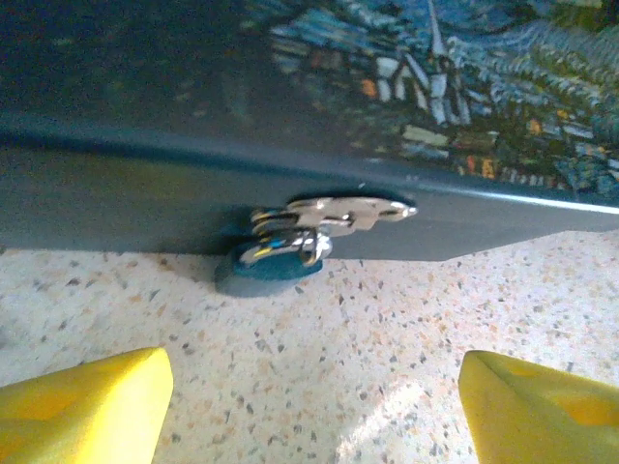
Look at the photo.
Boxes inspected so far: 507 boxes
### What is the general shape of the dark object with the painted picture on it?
Rectangular box

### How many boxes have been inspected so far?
507 boxes

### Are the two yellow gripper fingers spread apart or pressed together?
Spread apart

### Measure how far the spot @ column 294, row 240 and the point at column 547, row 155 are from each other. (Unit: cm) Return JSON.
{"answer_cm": 5.2}

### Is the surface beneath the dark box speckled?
Yes, it is.

